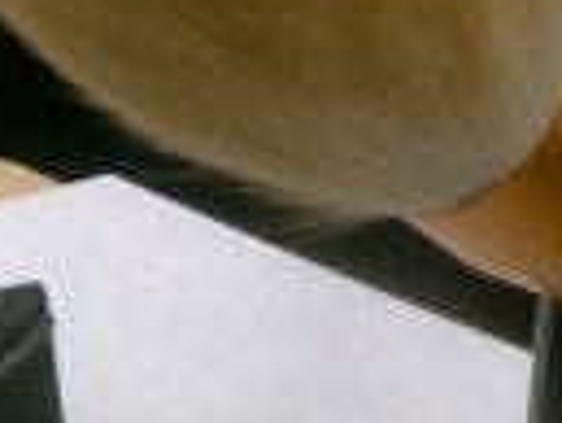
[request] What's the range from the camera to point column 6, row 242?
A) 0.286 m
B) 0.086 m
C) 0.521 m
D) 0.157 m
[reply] C
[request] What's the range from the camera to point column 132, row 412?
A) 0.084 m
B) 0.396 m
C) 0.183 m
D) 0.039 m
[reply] B
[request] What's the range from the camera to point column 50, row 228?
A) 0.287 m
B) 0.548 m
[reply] B
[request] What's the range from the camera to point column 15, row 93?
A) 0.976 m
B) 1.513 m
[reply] B
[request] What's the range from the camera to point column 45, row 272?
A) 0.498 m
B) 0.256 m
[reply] A
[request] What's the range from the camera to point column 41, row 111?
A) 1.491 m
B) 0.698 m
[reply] A
